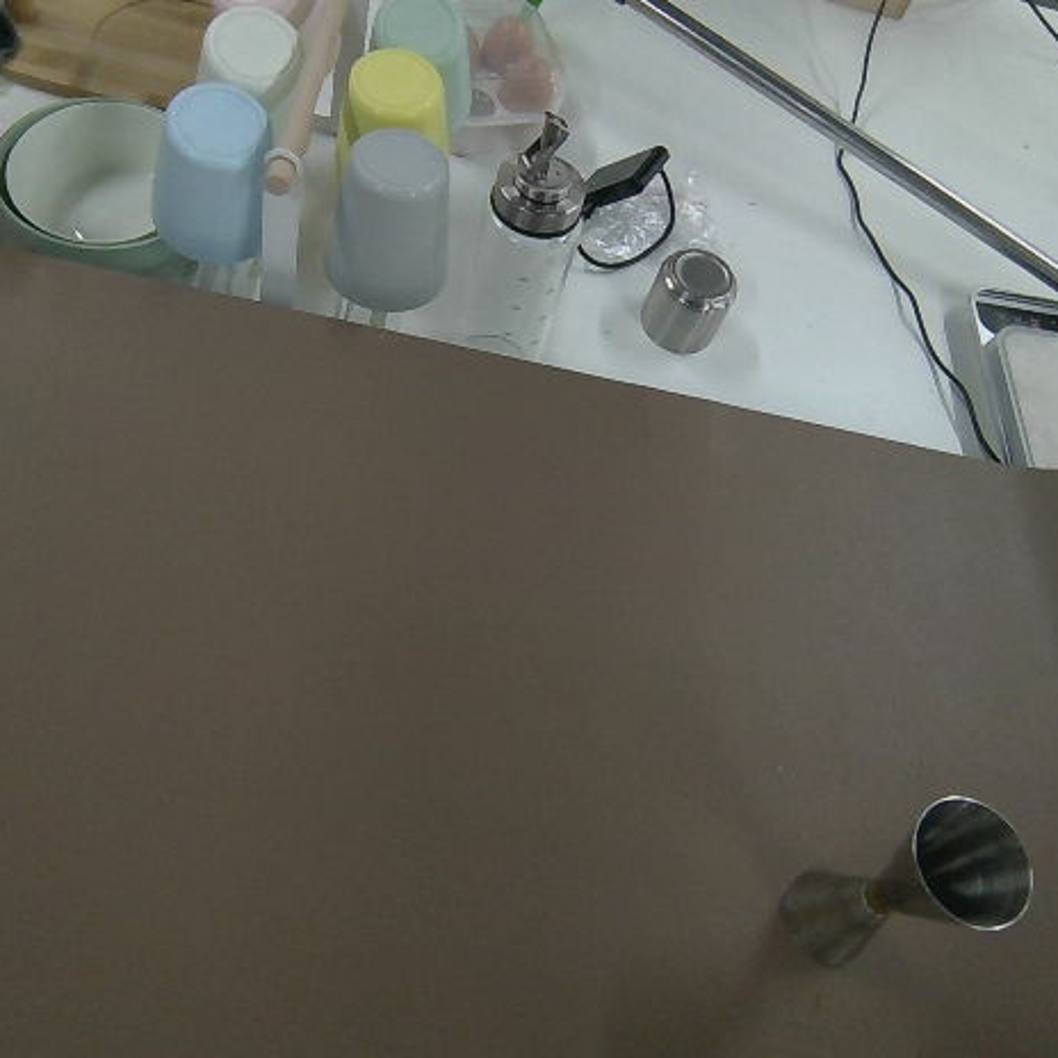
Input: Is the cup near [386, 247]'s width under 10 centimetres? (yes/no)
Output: Yes
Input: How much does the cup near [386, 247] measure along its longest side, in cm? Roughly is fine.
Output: About 10 centimetres
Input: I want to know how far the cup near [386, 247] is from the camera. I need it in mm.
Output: About 594 millimetres
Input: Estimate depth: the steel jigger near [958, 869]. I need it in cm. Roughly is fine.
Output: About 42 centimetres
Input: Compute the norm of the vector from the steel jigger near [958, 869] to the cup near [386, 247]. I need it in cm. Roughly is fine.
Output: About 42 centimetres
